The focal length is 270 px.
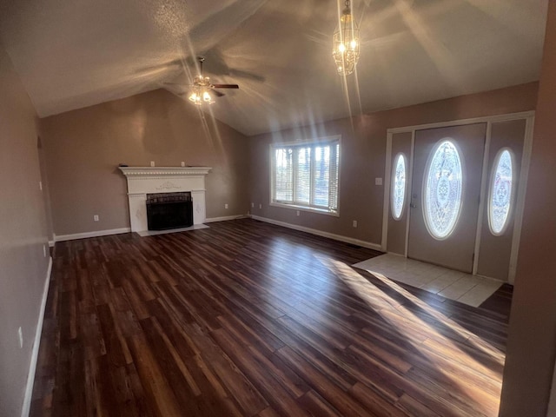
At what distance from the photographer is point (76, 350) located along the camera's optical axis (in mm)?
2135

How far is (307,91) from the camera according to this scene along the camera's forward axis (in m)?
4.45

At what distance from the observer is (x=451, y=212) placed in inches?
150

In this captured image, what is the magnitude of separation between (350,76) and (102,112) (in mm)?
4965

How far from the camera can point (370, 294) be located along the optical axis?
10.0 feet

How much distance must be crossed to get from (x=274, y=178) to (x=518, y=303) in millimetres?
6232

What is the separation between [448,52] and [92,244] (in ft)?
20.5

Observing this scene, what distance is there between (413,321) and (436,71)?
286cm

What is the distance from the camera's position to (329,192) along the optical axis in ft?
18.5

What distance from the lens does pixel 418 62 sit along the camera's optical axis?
315 centimetres

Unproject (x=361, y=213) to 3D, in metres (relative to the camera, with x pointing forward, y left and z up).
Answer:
(4.99, -1.55, -0.09)

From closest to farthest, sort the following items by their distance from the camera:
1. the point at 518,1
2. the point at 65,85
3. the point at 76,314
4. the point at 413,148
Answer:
the point at 518,1
the point at 76,314
the point at 65,85
the point at 413,148

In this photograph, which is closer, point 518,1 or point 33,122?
point 518,1

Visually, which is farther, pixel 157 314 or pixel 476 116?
pixel 476 116

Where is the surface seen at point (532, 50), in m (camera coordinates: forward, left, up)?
(2.61, -2.46, 1.52)

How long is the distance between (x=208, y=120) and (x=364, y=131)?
163 inches

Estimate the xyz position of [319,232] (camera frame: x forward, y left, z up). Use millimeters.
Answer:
(5879, -900, -521)

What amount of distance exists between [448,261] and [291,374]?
10.2 ft

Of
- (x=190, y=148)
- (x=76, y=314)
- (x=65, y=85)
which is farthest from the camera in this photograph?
(x=190, y=148)

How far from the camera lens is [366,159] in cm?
484

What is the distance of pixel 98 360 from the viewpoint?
6.63ft

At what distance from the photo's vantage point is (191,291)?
315 centimetres

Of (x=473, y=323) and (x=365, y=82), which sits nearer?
(x=473, y=323)
